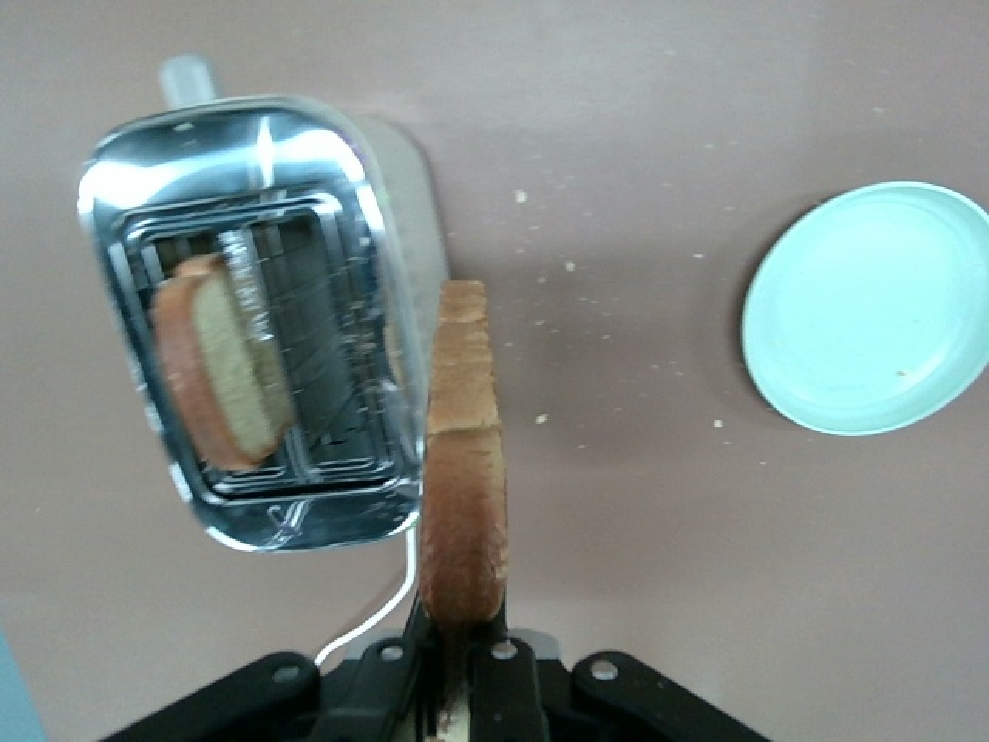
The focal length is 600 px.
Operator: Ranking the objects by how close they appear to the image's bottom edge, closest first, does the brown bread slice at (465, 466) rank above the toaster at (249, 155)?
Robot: Yes
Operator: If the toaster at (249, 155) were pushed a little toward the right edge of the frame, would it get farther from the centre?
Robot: No
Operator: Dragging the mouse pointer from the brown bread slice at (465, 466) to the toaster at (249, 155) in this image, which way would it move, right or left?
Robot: Left
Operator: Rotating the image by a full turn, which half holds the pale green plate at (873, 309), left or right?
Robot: Right
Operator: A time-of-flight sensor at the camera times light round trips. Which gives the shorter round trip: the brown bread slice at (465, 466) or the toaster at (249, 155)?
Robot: The brown bread slice
